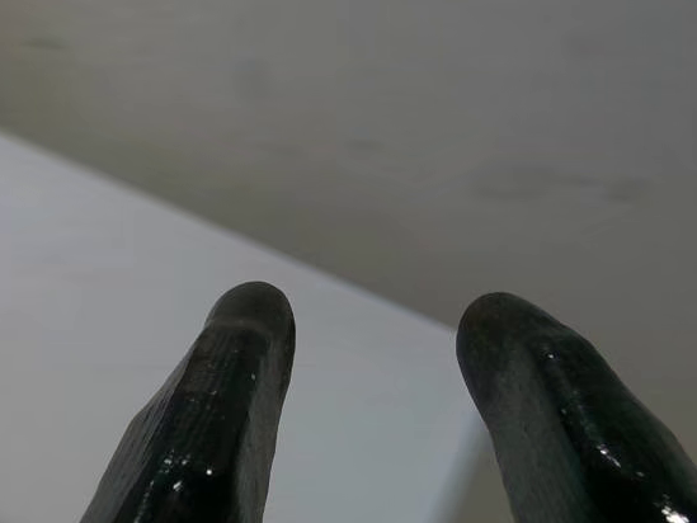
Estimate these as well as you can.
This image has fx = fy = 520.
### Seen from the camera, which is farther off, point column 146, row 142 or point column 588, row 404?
point column 146, row 142

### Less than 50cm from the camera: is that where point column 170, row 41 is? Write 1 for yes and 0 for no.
0

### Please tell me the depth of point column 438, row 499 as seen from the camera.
about 27.8cm

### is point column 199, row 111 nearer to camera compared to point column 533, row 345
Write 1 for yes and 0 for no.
0

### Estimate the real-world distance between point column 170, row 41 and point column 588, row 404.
about 84.9cm

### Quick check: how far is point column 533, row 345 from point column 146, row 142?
about 84.8cm

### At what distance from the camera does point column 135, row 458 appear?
about 5.7cm

